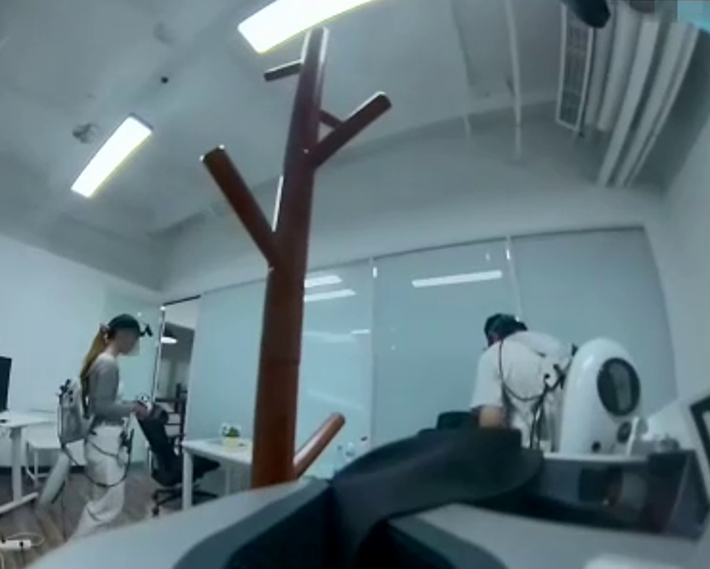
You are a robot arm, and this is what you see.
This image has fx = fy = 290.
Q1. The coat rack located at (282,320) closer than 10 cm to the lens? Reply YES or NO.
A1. NO

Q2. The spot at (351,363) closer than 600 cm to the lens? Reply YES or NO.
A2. YES

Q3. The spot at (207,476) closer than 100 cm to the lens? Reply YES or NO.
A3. NO

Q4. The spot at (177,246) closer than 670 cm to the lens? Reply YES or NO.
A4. YES

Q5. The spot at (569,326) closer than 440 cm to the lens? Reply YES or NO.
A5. YES

